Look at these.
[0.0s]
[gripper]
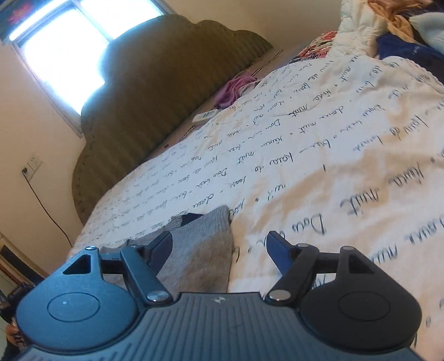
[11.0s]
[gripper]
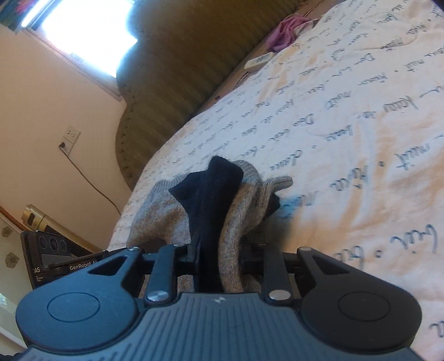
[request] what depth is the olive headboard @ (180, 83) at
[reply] 102.5 cm
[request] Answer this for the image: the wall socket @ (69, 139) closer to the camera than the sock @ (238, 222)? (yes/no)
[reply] no
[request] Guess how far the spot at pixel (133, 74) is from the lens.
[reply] 93.5 cm
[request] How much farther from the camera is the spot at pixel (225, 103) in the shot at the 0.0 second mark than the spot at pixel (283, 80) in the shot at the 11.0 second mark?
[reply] 54.8 cm
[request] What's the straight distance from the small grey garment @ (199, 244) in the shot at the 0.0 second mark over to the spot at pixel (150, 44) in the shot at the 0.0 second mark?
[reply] 140.2 cm
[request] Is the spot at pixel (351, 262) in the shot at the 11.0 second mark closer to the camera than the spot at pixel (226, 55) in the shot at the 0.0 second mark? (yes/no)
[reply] yes
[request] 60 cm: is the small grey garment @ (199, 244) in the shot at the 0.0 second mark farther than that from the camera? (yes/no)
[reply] no
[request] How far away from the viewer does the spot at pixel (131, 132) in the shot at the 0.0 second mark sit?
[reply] 113.7 cm
